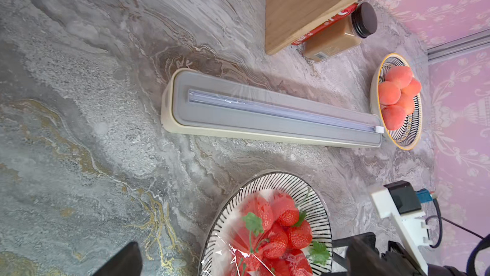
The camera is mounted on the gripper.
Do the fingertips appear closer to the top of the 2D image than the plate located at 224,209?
No.
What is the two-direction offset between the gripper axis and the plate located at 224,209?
Left 2.4 centimetres and down 10.0 centimetres.
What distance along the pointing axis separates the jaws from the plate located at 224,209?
About 11.8 centimetres.
